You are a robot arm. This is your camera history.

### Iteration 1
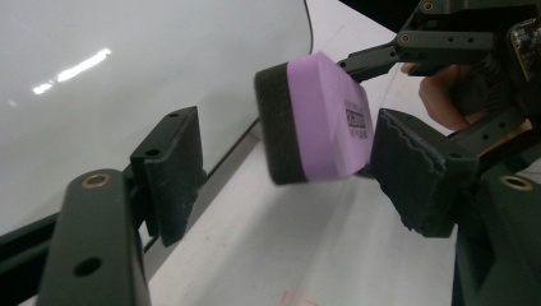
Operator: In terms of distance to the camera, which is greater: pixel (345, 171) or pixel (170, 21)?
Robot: pixel (170, 21)
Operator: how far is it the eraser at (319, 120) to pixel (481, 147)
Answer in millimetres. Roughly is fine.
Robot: 97 millimeters
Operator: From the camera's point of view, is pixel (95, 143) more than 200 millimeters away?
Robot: no

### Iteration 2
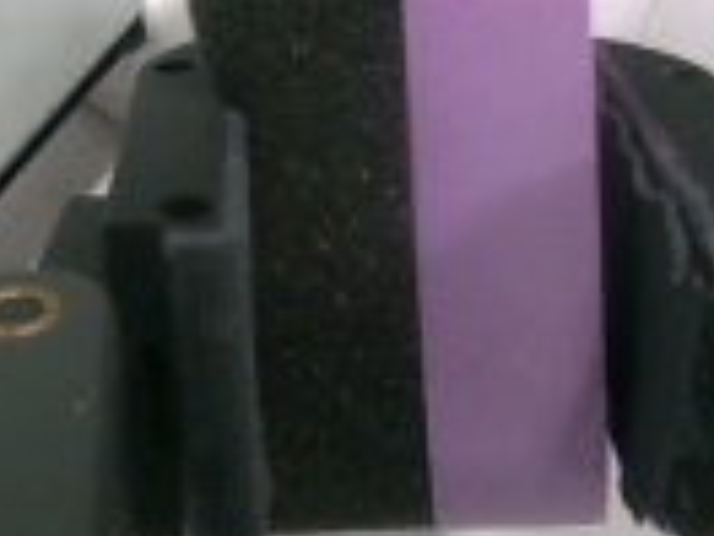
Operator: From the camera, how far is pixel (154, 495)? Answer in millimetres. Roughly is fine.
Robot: 92 millimeters
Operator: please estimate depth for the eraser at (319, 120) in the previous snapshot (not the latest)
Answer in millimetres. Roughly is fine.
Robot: 108 millimeters
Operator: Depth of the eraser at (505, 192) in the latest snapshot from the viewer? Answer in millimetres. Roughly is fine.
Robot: 103 millimeters
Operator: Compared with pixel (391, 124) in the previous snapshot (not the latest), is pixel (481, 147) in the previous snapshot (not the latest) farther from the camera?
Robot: yes
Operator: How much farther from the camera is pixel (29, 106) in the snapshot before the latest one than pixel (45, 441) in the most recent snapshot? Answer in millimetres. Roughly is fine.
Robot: 32 millimeters
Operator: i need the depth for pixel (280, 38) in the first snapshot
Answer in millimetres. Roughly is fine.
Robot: 228 millimeters
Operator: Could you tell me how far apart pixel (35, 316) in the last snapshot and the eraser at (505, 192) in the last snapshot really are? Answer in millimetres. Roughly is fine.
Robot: 43 millimeters
